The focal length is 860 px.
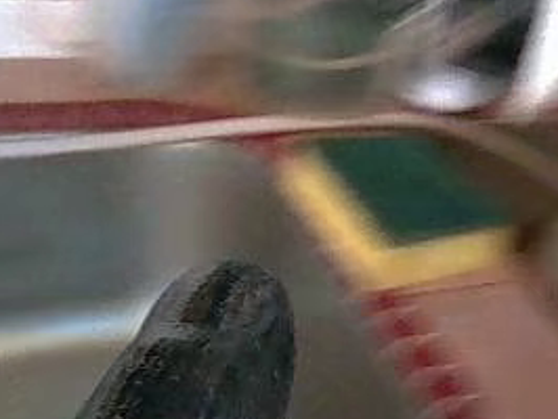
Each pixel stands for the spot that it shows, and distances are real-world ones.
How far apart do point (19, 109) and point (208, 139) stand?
10.0cm

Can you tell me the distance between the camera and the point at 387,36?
48.7cm

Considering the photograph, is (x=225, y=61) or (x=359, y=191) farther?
(x=225, y=61)

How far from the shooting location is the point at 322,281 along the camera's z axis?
1.367ft

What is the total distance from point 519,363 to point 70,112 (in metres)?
0.286

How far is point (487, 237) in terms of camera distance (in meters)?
0.388

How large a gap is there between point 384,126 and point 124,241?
0.167m

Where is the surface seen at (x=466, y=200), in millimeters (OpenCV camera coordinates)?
(91, -5, 402)

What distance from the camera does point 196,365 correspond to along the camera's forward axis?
0.078m

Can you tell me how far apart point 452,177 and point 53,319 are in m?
0.259

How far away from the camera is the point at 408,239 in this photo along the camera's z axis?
0.373m

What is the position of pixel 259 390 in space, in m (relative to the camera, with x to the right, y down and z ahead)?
(-0.002, 0.019, 0.087)

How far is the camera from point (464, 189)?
0.409m

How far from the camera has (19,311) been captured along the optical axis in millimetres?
522

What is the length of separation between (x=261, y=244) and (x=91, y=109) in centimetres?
12.0

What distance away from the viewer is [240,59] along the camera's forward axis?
0.484m

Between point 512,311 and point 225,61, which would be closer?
point 512,311

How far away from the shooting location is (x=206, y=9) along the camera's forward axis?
19.32 inches

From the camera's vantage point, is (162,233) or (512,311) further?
(162,233)

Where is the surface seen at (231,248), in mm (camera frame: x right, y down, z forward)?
(-27, 23, 517)

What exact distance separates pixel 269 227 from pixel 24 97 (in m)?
0.154
